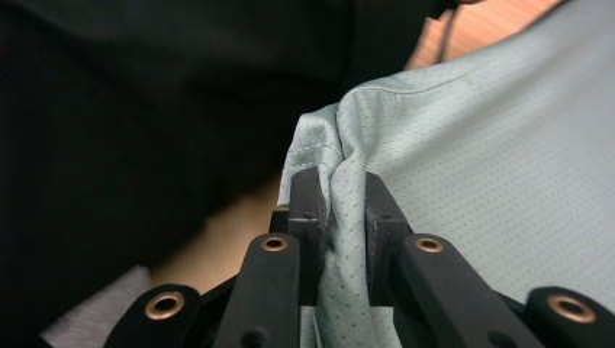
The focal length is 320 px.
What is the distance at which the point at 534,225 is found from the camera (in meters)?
0.16

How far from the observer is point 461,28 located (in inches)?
10.23

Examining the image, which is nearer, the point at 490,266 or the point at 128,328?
the point at 128,328

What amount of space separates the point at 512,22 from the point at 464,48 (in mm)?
56

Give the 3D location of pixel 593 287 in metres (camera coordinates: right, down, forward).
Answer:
(0.138, 0.055, 0.151)

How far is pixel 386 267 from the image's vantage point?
76mm

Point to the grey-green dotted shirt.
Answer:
[506,167]

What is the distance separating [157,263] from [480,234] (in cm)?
18.0

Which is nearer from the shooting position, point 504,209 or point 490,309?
point 490,309

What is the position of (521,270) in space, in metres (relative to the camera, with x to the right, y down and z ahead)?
(0.107, 0.048, 0.156)

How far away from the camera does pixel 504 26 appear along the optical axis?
0.26 m

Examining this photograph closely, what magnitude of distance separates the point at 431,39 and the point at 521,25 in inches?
2.88

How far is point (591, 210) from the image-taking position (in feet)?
0.54

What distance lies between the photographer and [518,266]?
0.515 ft

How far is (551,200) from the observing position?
0.17 m

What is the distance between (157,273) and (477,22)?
0.31 m

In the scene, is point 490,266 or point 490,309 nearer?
point 490,309

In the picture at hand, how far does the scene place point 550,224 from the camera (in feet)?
0.54
